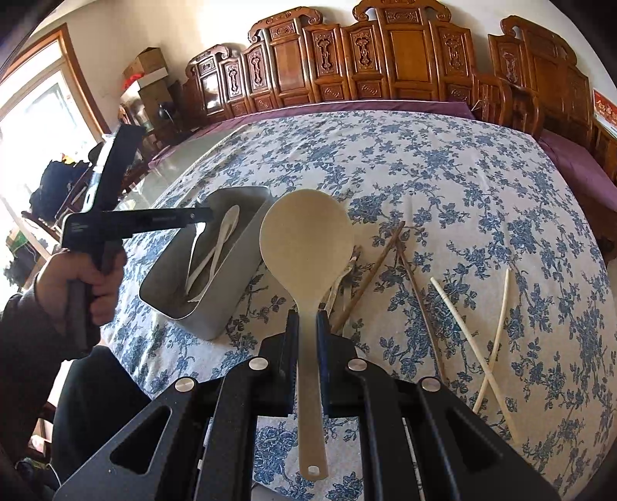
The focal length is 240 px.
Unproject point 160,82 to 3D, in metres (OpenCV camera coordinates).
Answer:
(-1.251, -1.517, 1.302)

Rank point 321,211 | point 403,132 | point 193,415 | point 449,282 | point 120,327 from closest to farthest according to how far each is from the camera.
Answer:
point 193,415 < point 321,211 < point 449,282 < point 120,327 < point 403,132

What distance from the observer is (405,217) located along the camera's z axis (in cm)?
28.5

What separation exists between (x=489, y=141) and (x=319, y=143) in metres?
0.40

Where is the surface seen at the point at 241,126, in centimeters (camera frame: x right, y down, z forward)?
(-24.2, -49.4, 76.0)

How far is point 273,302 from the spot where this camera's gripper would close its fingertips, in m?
0.13

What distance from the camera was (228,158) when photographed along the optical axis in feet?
1.84

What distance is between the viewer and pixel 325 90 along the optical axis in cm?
110.6

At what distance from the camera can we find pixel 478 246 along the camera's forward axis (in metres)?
0.23

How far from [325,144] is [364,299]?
1.259 feet

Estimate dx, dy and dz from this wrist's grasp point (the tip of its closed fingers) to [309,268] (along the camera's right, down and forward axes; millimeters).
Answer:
(0, -32, 3)

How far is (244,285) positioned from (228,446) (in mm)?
235

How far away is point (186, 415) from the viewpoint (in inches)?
2.04

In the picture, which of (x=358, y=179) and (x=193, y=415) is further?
(x=358, y=179)

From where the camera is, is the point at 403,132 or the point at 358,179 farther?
the point at 403,132

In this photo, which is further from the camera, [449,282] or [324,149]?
[324,149]

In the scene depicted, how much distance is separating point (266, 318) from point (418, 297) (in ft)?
0.52

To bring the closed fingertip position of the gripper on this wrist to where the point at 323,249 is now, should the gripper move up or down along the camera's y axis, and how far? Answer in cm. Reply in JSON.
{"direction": "up", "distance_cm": 4.2}

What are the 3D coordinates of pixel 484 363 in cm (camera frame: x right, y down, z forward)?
(15.3, 9.0, 14.8)

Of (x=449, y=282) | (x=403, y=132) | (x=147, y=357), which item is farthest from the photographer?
(x=403, y=132)

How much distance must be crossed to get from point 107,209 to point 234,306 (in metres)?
0.17

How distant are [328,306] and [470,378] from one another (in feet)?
0.51

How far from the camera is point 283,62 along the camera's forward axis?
106.8 centimetres

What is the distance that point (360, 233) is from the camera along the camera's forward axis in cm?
28.6

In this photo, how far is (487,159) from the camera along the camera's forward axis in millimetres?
328

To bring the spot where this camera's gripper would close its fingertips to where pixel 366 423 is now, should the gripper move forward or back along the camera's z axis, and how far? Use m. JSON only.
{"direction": "back", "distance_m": 0.075}

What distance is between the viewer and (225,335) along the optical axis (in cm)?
24.2
